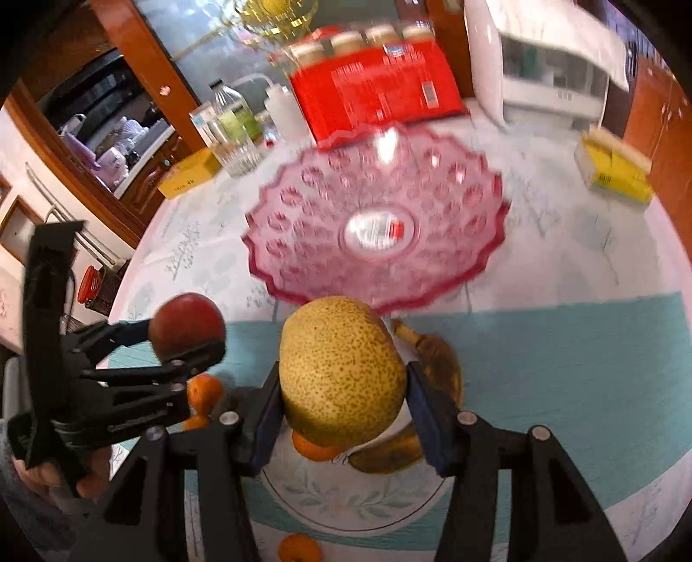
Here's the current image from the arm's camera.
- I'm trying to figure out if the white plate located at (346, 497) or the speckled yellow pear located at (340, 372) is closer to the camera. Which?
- The speckled yellow pear.
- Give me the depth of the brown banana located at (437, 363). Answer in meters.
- 0.199 m.
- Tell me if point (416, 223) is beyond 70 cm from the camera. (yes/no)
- No.
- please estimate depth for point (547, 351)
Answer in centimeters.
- 19.4 cm.
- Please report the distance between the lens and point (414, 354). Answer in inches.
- 9.2 in.
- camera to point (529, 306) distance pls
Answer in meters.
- 0.219 m.
